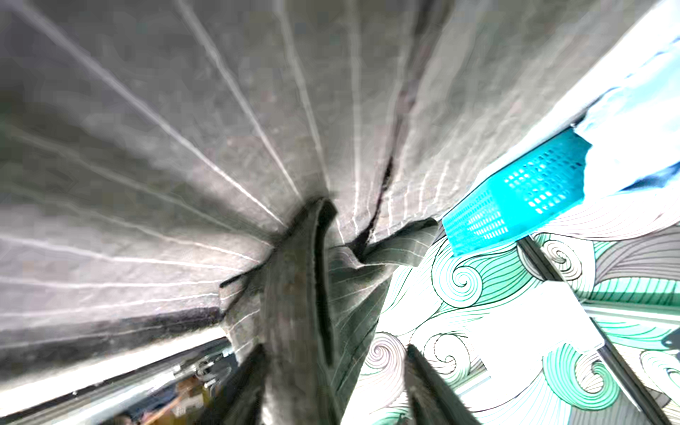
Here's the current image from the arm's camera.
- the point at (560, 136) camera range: 0.418m
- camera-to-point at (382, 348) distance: 0.729m
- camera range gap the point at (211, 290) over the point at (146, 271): 0.048m
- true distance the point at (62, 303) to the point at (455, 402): 0.110m
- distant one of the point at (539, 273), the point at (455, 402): The point at (539, 273)
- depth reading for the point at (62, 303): 0.065m
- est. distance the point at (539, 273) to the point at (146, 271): 0.933m
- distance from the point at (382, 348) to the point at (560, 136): 0.645m
